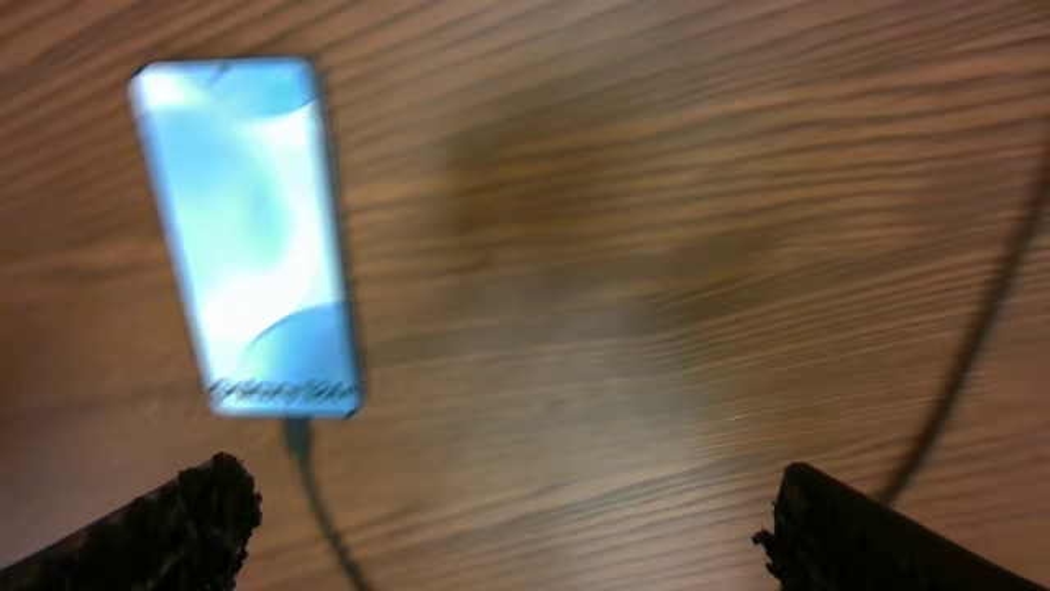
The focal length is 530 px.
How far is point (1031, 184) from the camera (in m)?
0.206
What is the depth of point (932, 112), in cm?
20.0
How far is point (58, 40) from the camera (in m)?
0.212
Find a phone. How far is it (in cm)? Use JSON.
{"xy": [227, 112], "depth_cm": 20.8}
